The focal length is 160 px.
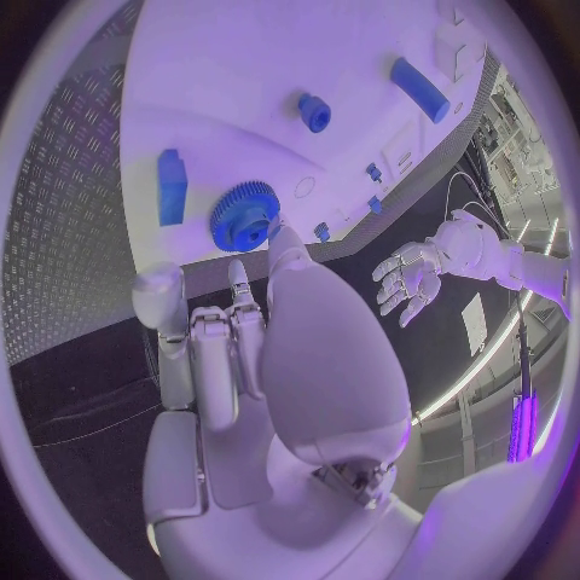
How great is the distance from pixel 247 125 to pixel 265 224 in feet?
0.219

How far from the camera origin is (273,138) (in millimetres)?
77

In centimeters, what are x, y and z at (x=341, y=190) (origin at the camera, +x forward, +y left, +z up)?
(18.8, -7.3, 10.3)

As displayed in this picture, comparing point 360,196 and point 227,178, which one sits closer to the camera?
point 227,178

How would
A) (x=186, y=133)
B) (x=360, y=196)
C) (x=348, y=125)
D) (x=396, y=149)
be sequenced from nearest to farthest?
(x=186, y=133) < (x=348, y=125) < (x=396, y=149) < (x=360, y=196)

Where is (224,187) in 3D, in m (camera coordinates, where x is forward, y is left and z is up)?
(0.101, 0.042, 0.058)

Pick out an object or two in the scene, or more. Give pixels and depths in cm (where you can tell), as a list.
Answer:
- glossy white board (218, 85)
- gear (247, 216): 11.5 cm
- blue rectangular block (173, 184): 5.3 cm
- small round peg (314, 111): 5.7 cm

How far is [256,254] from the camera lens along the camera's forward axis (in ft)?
0.711

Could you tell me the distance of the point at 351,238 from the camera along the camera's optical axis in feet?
1.403

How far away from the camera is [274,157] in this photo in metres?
0.102

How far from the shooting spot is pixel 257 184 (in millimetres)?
112

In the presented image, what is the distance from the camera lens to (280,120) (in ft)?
0.223

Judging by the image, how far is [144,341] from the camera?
0.476 m

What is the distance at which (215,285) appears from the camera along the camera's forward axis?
0.737 feet

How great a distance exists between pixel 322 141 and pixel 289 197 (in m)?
0.061

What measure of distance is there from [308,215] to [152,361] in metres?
0.681

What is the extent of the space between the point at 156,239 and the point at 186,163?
5.5 centimetres

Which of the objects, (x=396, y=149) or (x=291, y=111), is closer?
(x=291, y=111)
